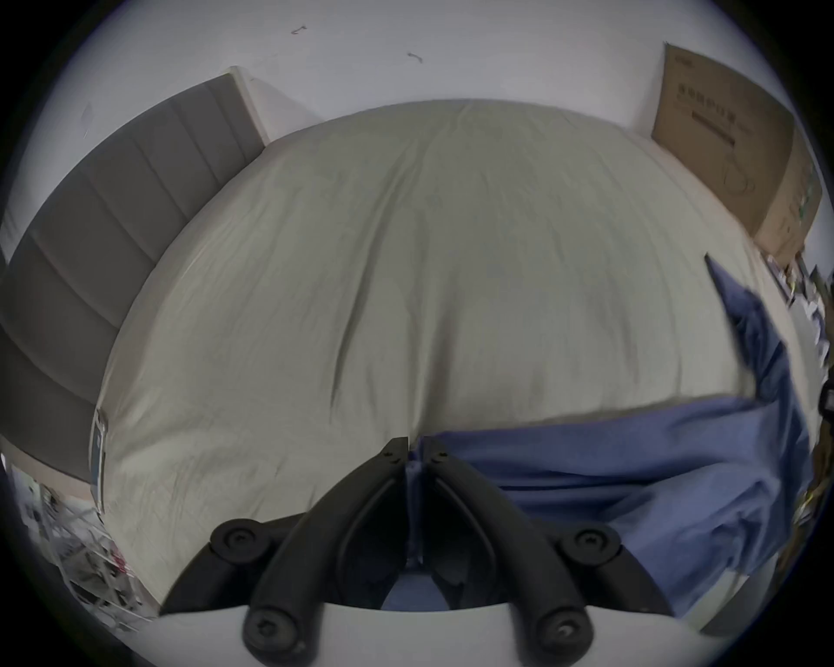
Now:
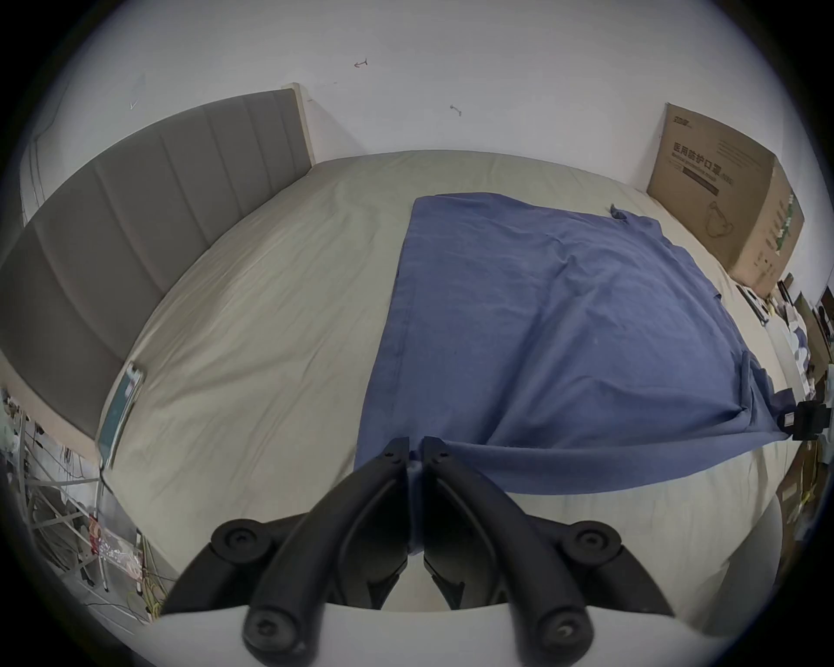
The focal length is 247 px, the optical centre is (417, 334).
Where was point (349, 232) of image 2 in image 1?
[260, 232]
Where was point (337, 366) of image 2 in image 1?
[218, 439]
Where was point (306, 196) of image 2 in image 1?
[243, 186]
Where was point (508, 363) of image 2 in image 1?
hidden
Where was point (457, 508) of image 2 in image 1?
on the gripper
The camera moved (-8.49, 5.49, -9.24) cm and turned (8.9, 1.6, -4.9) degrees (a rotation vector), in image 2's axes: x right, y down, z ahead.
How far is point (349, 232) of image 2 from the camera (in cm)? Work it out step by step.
Match in image 1: (260, 232)
Lens distortion: too large to triangulate
Estimated depth: about 35.1 cm
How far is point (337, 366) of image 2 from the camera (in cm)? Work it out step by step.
Match in image 1: (218, 439)
Lens distortion: too large to triangulate
Estimated depth: about 20.7 cm
